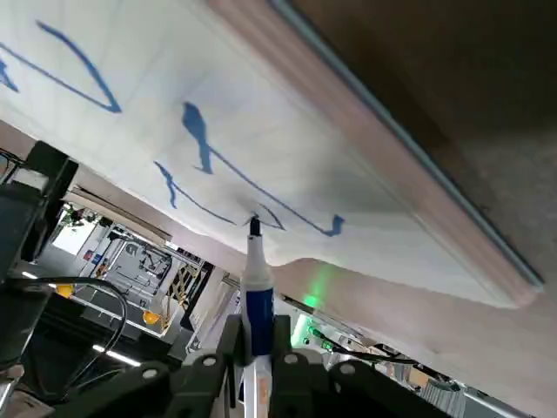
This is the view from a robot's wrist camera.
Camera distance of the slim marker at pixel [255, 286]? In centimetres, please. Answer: 13.5 cm.
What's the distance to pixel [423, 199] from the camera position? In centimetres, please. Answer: 6.7 cm.
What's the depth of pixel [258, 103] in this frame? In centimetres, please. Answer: 5.8 cm.
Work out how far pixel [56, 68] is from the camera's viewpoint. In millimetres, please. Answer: 81 mm.
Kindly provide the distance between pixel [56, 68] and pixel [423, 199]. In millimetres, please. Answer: 90 mm.
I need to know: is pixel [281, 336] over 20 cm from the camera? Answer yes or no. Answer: No.
